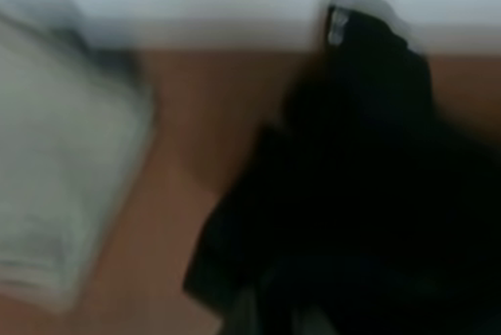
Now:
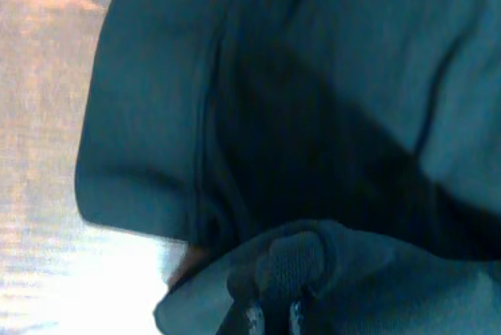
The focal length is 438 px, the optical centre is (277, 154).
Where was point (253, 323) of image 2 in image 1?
on the gripper
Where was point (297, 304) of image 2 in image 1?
on the gripper
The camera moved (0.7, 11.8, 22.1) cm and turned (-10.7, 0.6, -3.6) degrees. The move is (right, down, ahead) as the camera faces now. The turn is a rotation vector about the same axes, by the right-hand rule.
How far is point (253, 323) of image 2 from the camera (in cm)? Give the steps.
Same point in image 1: it moves with the camera, so can't triangulate
Estimated depth ≈ 7.4 cm
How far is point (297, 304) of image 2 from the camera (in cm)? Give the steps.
Same point in image 1: it moves with the camera, so can't triangulate
Estimated depth ≈ 8.1 cm
